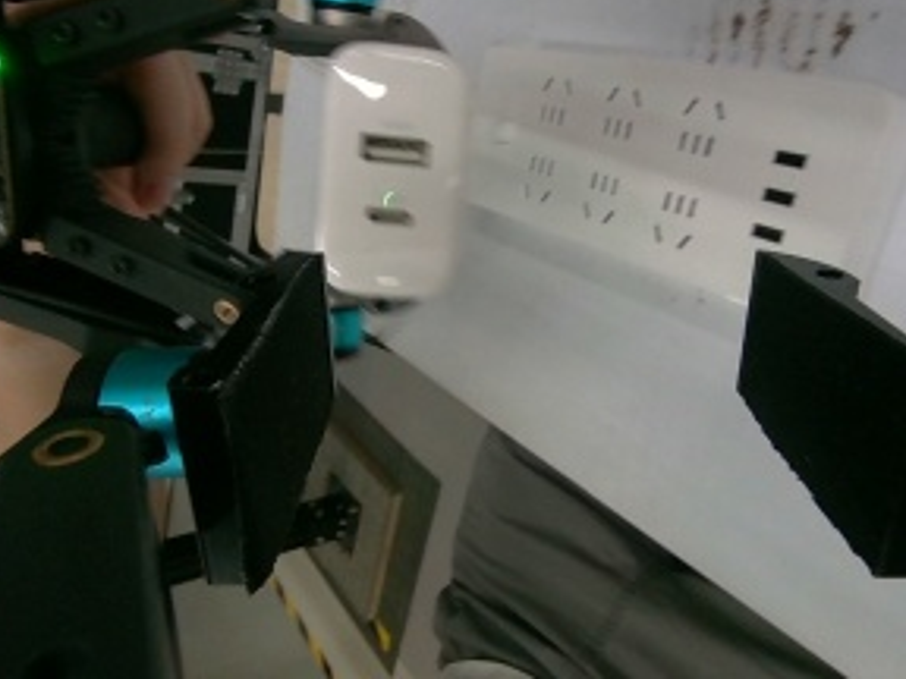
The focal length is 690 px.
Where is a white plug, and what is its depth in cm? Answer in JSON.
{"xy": [375, 99], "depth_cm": 12.8}
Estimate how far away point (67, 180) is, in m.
0.16
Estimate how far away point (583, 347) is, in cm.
36.7
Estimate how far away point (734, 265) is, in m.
0.27
